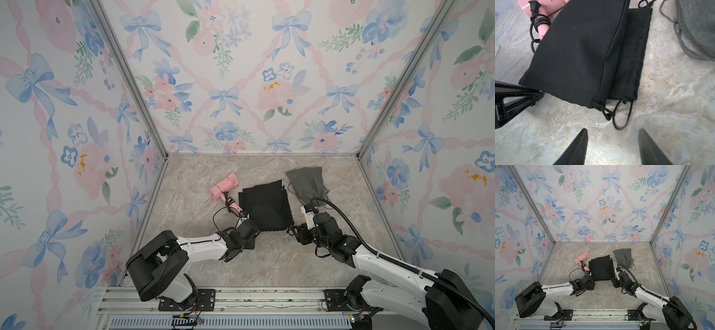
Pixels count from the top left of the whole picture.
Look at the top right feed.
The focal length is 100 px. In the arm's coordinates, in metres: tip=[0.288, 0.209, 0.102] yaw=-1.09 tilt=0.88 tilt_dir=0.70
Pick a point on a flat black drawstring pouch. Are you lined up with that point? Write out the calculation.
Flat black drawstring pouch: pixel (579, 52)
Spot straight below the gripper: (627, 128)
Offset right in the picture ≈ -0.070 m
Offset up in the picture ≈ 0.116 m
Picture right, in the arm's axes = (cos(yaw), sin(yaw)) = (cos(-1.09), sin(-1.09)) = (0.462, -0.887)
Picture up, in the arm's axes = (-sin(yaw), cos(yaw)) = (0.887, 0.462)
Move = offset right · picture right + offset up · picture up = -0.070 · (0.462, -0.887) + 0.116 · (0.887, 0.462) = (0.071, 0.116) m
Goal = tip + move = (0.288, 0.209) + (0.071, 0.116) = (0.359, 0.325) m
Distance to move = √(0.071² + 0.116²) = 0.136 m
Lined up (within 0.02 m)? 0.136 ≥ 0.02, so no
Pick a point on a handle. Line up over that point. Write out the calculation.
Handle: pixel (541, 27)
Spot straight below the gripper: (627, 128)
Offset right in the picture ≈ -0.217 m
Offset up in the picture ≈ 0.230 m
Picture right, in the arm's axes = (cos(yaw), sin(yaw)) = (cos(-1.09), sin(-1.09)) = (0.462, -0.887)
Picture up, in the arm's axes = (-sin(yaw), cos(yaw)) = (0.887, 0.462)
Move = offset right · picture right + offset up · picture up = -0.217 · (0.462, -0.887) + 0.230 · (0.887, 0.462) = (0.104, 0.299) m
Goal = tip + move = (0.288, 0.209) + (0.104, 0.299) = (0.392, 0.508) m
Distance to move = √(0.104² + 0.299²) = 0.317 m
Already lined up (within 0.02 m)? 0.317 ≥ 0.02, so no
